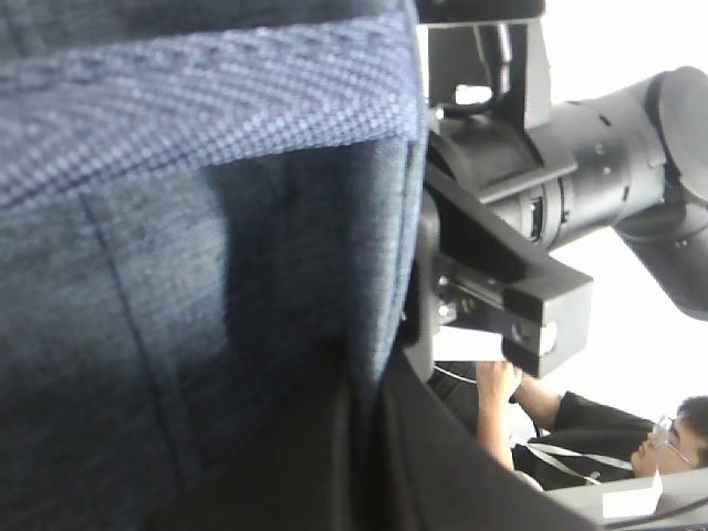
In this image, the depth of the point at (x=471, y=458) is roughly 7.4 centimeters.
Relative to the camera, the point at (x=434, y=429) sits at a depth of 8.1 centimeters.
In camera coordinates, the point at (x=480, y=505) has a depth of 6.1 centimeters.
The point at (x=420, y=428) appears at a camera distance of 8.2 centimeters.
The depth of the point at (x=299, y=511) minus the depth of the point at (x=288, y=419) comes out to -2.5 centimeters.
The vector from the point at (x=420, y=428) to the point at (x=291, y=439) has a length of 1.9 centimeters.
